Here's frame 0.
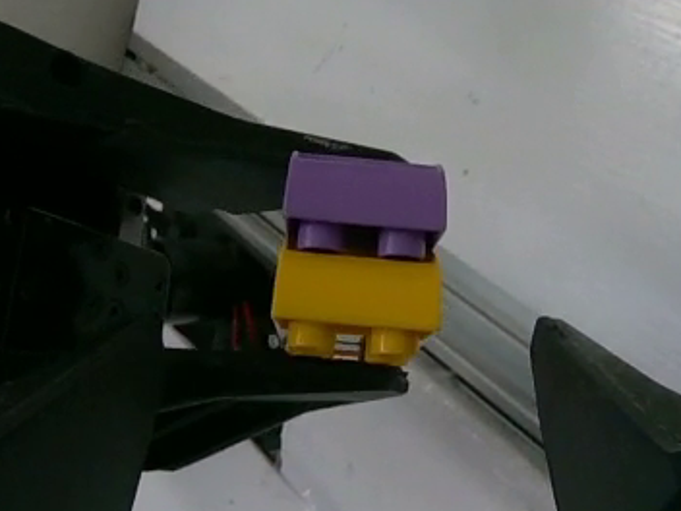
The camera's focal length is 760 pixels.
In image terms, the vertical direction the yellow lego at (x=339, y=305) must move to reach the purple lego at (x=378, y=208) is up.
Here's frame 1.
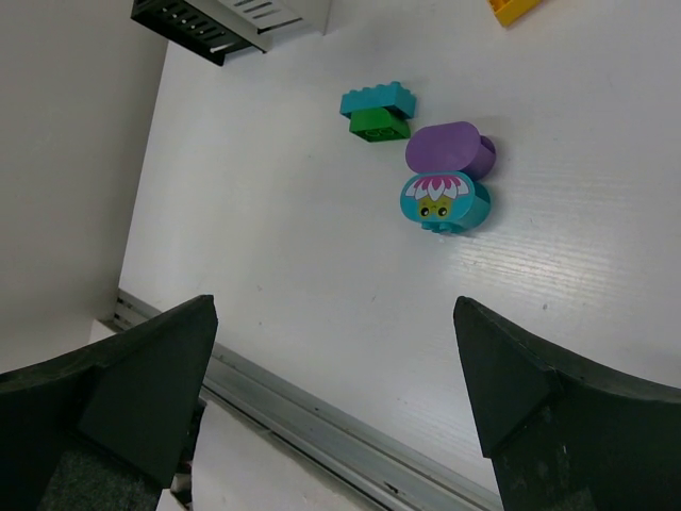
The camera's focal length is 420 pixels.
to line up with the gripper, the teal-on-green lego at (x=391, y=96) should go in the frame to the left.
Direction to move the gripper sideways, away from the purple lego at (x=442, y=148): left.
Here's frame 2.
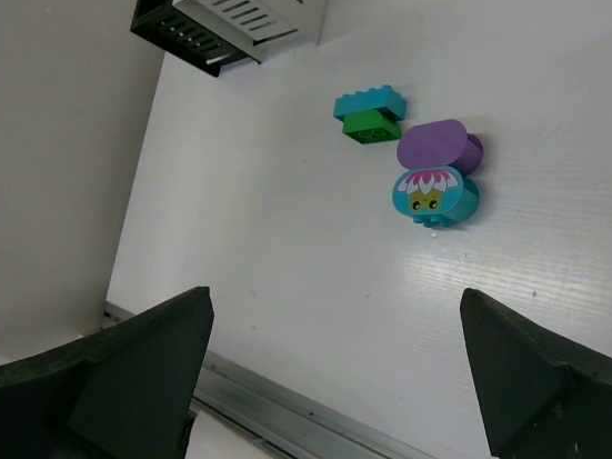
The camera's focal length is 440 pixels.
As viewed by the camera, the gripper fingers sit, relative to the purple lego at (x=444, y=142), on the left.
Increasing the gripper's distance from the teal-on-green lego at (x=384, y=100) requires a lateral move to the left.
